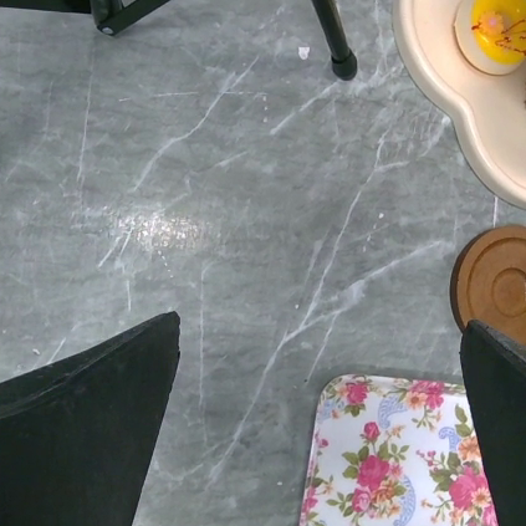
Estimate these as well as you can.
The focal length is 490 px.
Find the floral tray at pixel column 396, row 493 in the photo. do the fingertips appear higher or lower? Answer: Higher
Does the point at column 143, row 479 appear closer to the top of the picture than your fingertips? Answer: No
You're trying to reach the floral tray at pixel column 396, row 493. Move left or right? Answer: right
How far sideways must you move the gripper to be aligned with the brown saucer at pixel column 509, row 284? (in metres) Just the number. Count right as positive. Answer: +0.145
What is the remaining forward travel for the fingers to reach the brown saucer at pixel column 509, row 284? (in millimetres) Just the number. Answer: 167
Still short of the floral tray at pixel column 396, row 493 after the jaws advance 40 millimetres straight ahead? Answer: No
